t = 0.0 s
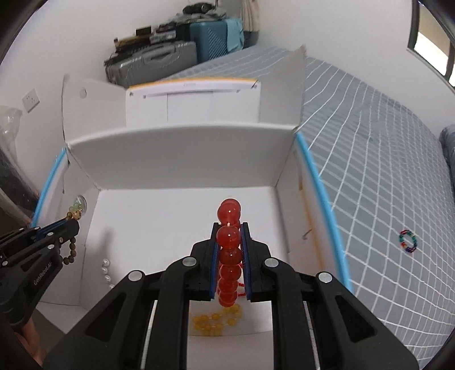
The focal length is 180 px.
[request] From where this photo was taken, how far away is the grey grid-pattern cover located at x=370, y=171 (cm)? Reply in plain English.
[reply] Measured from the camera, the grey grid-pattern cover located at x=370, y=171 is 33.9 cm away.
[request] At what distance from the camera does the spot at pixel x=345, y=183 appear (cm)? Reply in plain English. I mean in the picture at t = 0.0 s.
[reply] The estimated depth of the spot at pixel x=345, y=183 from the camera is 30.7 cm.
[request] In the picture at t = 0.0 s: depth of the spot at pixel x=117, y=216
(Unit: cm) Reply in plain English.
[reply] The distance between the lens and the spot at pixel x=117, y=216 is 24.2 cm.
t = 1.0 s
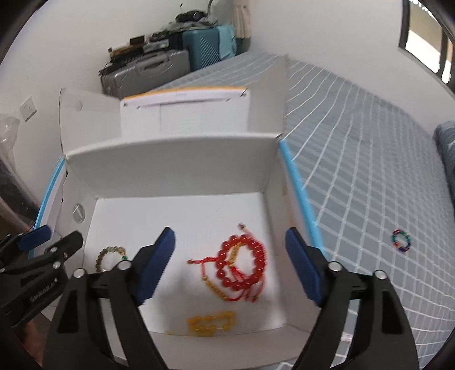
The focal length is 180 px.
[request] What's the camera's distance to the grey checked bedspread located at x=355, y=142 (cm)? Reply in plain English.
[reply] The picture puts the grey checked bedspread located at x=355, y=142 at a depth of 45.0 cm.
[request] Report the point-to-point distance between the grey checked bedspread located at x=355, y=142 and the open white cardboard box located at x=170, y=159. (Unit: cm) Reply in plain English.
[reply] The open white cardboard box located at x=170, y=159 lies at a distance from the grey checked bedspread located at x=355, y=142 of about 53.9 cm.
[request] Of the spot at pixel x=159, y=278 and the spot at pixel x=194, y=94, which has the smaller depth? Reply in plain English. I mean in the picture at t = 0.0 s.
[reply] Looking at the spot at pixel x=159, y=278 and the spot at pixel x=194, y=94, what sits nearer the lens is the spot at pixel x=159, y=278.
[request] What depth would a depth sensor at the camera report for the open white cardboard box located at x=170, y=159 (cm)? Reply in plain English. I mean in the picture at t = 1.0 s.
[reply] In camera coordinates, the open white cardboard box located at x=170, y=159 has a depth of 22.3 cm.
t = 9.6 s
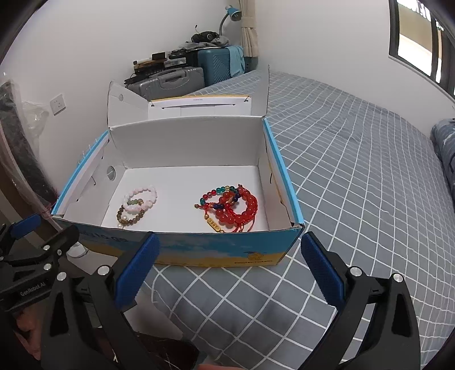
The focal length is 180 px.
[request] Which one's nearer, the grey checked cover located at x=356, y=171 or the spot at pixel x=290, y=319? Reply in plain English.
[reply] From the camera's viewpoint, the closer of the grey checked cover located at x=356, y=171 and the spot at pixel x=290, y=319 is the spot at pixel x=290, y=319.
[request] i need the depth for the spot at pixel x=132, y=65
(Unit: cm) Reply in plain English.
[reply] The spot at pixel x=132, y=65 has a depth from the camera of 74.7 cm.
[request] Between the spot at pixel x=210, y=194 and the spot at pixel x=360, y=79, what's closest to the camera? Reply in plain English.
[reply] Between the spot at pixel x=210, y=194 and the spot at pixel x=360, y=79, the one that comes first in depth is the spot at pixel x=210, y=194.
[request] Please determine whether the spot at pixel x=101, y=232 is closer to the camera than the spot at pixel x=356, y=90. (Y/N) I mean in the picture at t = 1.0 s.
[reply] Y
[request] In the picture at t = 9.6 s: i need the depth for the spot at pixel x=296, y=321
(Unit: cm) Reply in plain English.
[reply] The distance between the camera and the spot at pixel x=296, y=321 comes out to 16.7 cm.
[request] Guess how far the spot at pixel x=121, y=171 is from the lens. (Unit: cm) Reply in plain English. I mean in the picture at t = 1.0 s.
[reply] The camera is separated from the spot at pixel x=121, y=171 by 22.8 cm.
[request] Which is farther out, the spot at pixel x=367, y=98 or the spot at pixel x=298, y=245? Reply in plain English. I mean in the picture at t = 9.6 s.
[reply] Comparing the spot at pixel x=298, y=245 and the spot at pixel x=367, y=98, the more distant object is the spot at pixel x=367, y=98.
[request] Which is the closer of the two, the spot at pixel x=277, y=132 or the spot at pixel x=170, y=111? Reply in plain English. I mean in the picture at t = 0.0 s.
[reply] Of the spot at pixel x=277, y=132 and the spot at pixel x=170, y=111, the one in front from the camera's view is the spot at pixel x=277, y=132.
